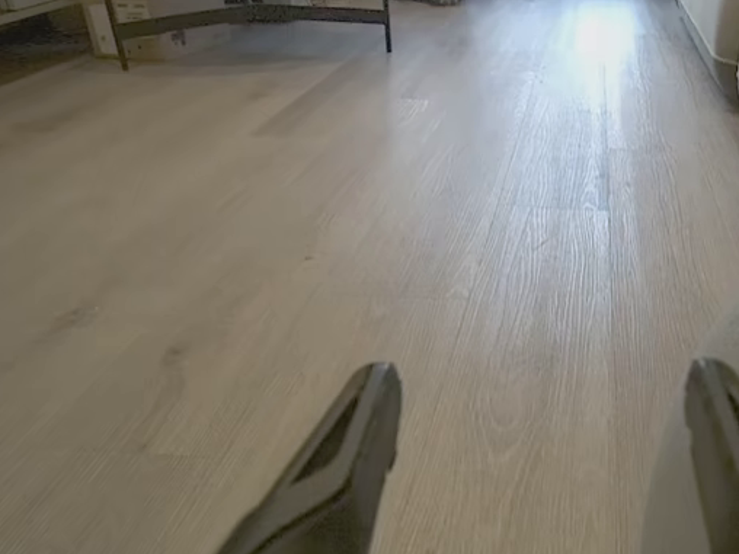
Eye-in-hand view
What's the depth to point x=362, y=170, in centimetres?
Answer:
Roughly 134.7 cm.
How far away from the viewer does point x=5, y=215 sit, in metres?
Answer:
It's about 1.307 m away.
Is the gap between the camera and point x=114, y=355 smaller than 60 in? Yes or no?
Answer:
Yes.
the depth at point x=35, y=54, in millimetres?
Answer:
About 2431 mm.
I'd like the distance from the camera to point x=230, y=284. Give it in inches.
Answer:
Its depth is about 40.1 in.
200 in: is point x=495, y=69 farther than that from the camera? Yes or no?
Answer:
No.
